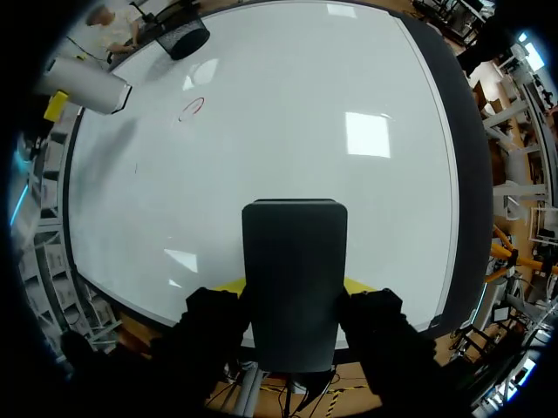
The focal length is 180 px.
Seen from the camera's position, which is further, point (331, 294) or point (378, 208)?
point (378, 208)

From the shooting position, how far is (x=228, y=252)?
189 millimetres

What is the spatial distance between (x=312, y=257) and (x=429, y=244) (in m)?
0.184

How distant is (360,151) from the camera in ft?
0.579

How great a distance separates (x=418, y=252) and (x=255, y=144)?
0.730ft

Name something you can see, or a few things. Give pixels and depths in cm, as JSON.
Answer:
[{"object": "eraser", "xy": [294, 279], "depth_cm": 8.3}]

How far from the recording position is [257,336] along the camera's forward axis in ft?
0.283

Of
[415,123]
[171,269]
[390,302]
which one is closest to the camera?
[390,302]

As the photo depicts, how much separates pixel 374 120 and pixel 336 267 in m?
0.173

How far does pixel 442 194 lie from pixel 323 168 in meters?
0.158

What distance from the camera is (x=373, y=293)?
7.8 centimetres

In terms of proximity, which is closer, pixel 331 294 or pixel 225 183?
pixel 331 294

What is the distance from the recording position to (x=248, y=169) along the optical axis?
0.184 metres

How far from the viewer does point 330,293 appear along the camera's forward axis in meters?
0.086

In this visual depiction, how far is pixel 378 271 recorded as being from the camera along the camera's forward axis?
0.179m

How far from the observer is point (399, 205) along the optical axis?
0.175m

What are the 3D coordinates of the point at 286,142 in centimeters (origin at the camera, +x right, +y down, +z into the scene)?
(-0.4, -7.0, 18.1)

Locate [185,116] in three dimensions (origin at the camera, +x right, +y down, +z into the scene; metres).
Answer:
(-0.138, -0.123, 0.188)
